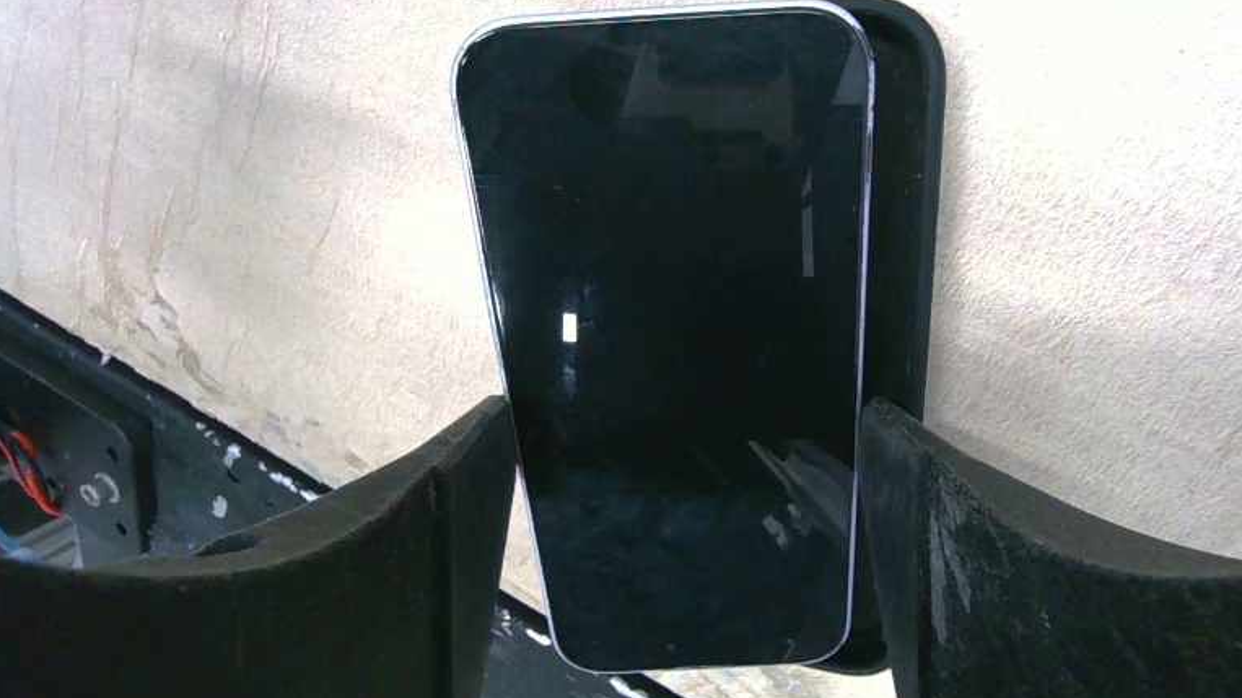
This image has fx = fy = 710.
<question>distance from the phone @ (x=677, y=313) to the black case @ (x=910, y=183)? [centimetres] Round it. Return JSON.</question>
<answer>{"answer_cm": 5}</answer>
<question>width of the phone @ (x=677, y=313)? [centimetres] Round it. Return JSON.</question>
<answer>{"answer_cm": 7}</answer>
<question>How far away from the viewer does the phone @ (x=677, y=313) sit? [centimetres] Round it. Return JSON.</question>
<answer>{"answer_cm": 13}</answer>
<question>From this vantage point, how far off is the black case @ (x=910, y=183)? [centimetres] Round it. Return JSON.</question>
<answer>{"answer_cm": 13}</answer>
